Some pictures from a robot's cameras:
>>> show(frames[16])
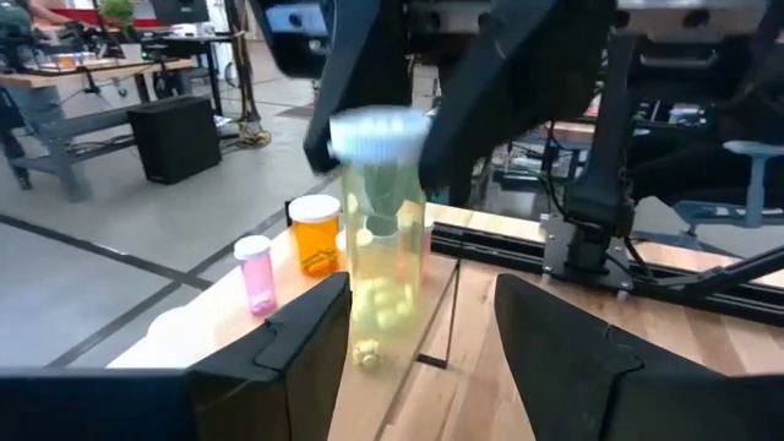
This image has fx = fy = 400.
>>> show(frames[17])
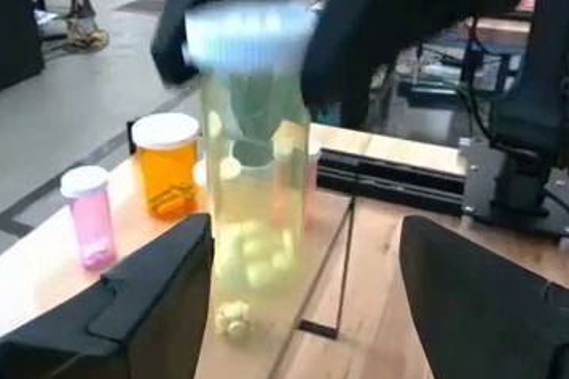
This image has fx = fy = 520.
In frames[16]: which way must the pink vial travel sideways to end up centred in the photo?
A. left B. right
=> B
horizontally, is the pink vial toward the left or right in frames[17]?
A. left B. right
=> A
